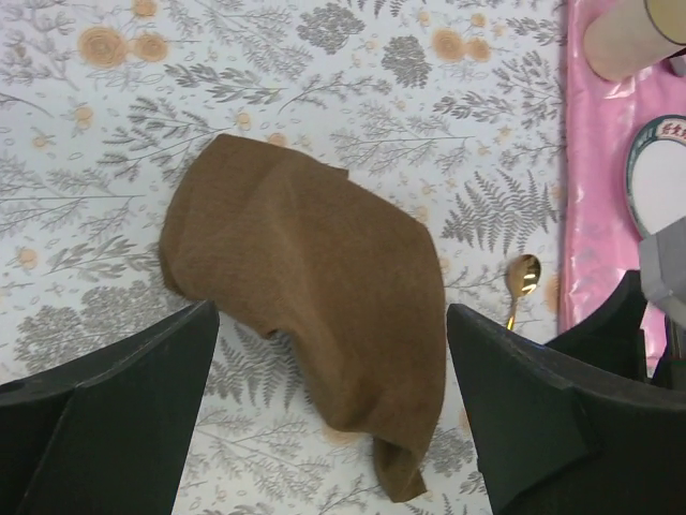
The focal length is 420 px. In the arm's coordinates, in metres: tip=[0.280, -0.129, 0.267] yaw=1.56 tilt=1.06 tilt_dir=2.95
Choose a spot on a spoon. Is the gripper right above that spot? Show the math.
Spoon: pixel (522, 278)
Going straight down, the gripper lands at: (283, 317)
Gap right in the picture ≈ 0.280 m
Gap up in the picture ≈ 0.046 m
Picture right, in the arm's axes = (cos(yaw), sin(yaw)) = (cos(1.56), sin(1.56)) = (0.011, 1.000)
Picture up, in the arm's axes = (-sin(yaw), cos(yaw)) = (-1.000, 0.011)
Move = gap right × picture right + gap up × picture up = 0.280 × (0.011, 1.000) + 0.046 × (-1.000, 0.011) = (-0.043, 0.281) m
Target = tip + move = (0.280, -0.129) + (-0.043, 0.281) = (0.237, 0.152) m
Distance to move = √((-0.043)² + 0.281²) = 0.284 m
Lined up (within 0.02 m)? 0.284 ≥ 0.02, so no
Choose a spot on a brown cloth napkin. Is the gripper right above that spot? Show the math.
Brown cloth napkin: pixel (270, 233)
Going straight down, the gripper lands at: (283, 317)
Gap right in the picture ≈ -0.003 m
Gap up in the picture ≈ 0.056 m
Picture right, in the arm's axes = (cos(yaw), sin(yaw)) = (cos(1.56), sin(1.56)) = (0.011, 1.000)
Picture up, in the arm's axes = (-sin(yaw), cos(yaw)) = (-1.000, 0.011)
Move = gap right × picture right + gap up × picture up = -0.003 × (0.011, 1.000) + 0.056 × (-1.000, 0.011) = (-0.056, -0.002) m
Target = tip + move = (0.280, -0.129) + (-0.056, -0.002) = (0.224, -0.131) m
Distance to move = √((-0.056)² + (-0.002)²) = 0.056 m
Lined up (within 0.02 m)? 0.056 ≥ 0.02, so no
